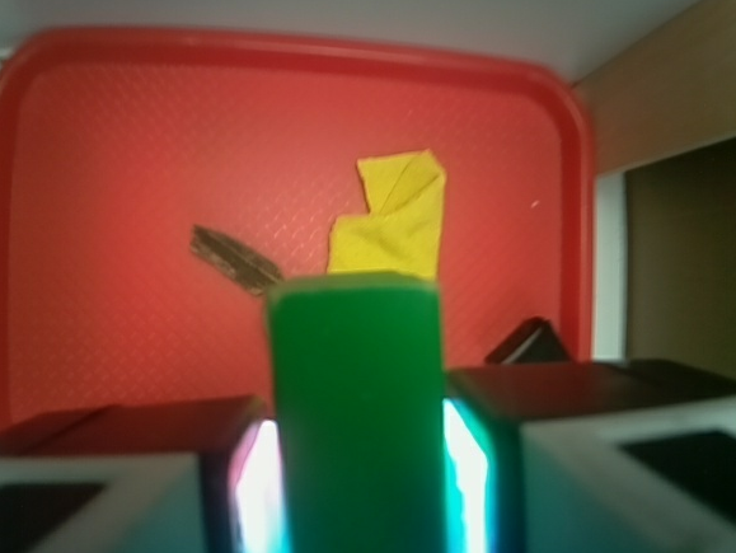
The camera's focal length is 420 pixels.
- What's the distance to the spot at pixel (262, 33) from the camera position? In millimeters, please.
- Estimated at 275 millimeters.
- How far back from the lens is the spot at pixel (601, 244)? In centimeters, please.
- About 32.1 centimeters.
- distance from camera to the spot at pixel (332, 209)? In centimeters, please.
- Depth: 29.0 centimeters.
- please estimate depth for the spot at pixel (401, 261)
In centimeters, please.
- Roughly 29.1 centimeters.
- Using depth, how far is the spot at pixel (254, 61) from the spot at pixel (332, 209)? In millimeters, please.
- It comes to 114 millimeters.
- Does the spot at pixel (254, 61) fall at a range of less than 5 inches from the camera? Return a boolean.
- false
